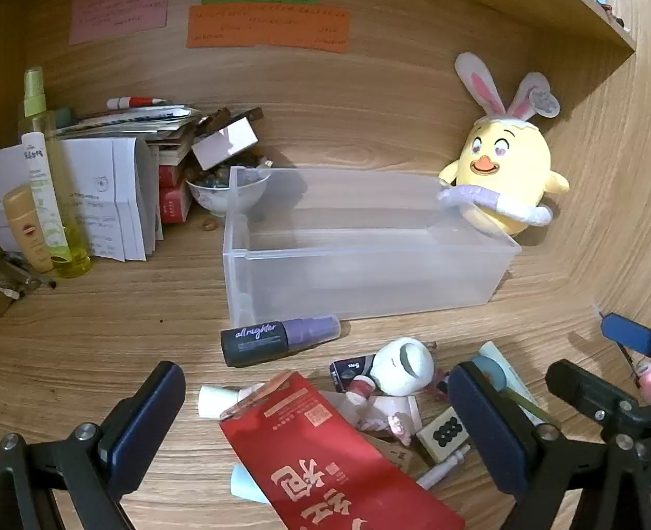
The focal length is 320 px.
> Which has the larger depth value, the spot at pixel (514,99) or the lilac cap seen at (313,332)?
the spot at pixel (514,99)
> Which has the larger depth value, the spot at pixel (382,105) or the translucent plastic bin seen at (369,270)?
the spot at pixel (382,105)
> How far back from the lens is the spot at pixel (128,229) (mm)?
268 mm
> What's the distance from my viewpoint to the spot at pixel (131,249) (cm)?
28.1 cm
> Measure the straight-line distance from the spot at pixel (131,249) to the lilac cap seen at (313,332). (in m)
0.208 m
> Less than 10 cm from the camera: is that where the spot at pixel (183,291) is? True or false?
false
